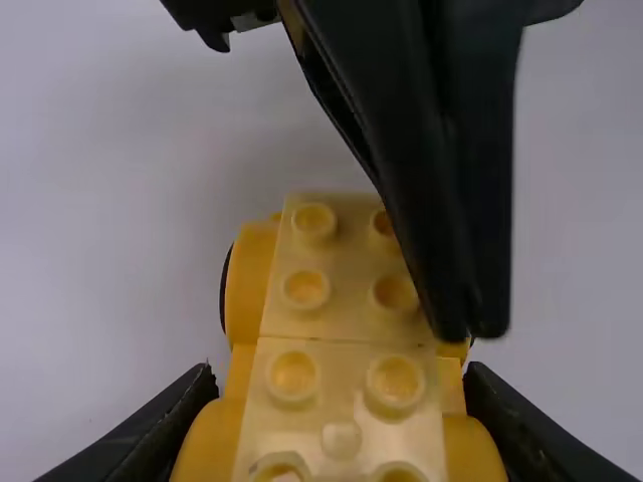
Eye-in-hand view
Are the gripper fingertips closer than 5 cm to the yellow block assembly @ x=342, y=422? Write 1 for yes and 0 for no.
1
